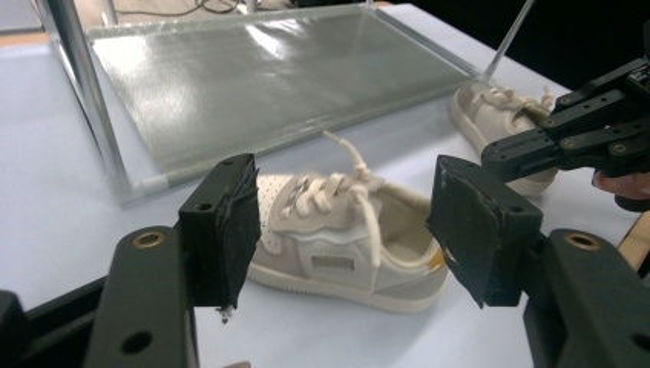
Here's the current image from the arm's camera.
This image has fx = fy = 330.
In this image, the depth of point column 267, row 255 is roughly 19.7 centimetres.
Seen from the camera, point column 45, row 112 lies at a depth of 28.0 centimetres.
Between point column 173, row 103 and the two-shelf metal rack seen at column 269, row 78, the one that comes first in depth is point column 173, row 103.
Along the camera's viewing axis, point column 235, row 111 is 32.7 centimetres out.
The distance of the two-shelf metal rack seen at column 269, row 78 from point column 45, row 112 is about 20.8 centimetres.
